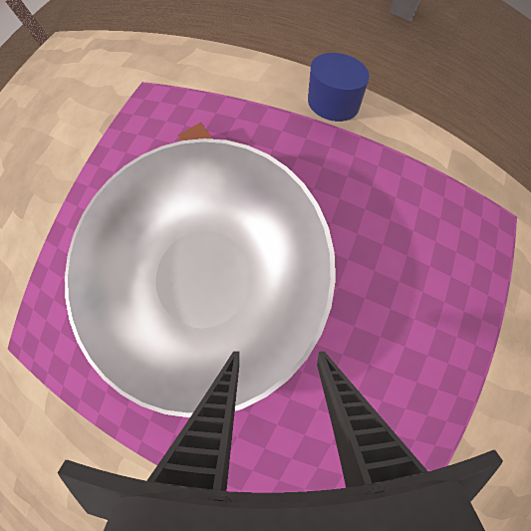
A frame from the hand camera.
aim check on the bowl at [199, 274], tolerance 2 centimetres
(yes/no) no
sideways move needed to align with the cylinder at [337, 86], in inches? right: 2.3 inches
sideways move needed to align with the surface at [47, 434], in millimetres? left: 228 millimetres
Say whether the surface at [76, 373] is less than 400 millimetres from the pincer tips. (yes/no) yes
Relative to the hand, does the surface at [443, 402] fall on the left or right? right
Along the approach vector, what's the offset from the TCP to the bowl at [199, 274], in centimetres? 10.7 centimetres
